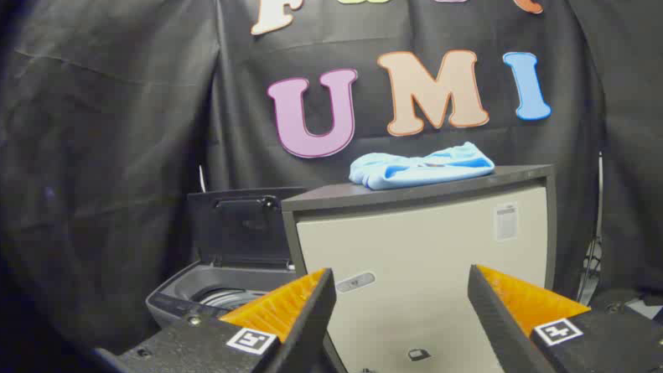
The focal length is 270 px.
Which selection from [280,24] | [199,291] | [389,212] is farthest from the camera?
[280,24]

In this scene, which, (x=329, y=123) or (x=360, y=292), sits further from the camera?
(x=329, y=123)

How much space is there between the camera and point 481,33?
2.426ft

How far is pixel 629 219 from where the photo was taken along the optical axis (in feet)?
2.15

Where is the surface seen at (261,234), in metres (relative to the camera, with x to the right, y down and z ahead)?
(-0.183, 0.141, 0.687)

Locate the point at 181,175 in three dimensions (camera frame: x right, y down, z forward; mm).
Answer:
(-482, -23, 778)

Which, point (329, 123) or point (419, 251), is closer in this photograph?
point (419, 251)

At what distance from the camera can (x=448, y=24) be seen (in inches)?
29.54

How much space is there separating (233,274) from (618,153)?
1529 millimetres

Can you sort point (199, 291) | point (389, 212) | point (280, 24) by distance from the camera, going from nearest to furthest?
point (389, 212) → point (199, 291) → point (280, 24)

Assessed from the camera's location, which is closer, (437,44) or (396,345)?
(396,345)

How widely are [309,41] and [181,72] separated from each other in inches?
17.81

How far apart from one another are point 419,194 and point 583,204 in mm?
1029

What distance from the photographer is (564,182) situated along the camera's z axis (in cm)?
76.6

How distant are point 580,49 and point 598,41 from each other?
138 mm

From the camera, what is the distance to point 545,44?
0.71m

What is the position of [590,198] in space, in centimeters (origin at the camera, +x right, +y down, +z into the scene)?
(106.5, 9.9, 77.6)

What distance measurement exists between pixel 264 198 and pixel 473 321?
53.4cm

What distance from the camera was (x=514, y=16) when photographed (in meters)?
0.71

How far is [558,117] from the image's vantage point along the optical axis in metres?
0.74

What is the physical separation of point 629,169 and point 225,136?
1.60 meters

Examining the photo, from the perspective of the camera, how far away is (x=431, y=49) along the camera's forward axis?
770mm

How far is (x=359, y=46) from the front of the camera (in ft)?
2.60
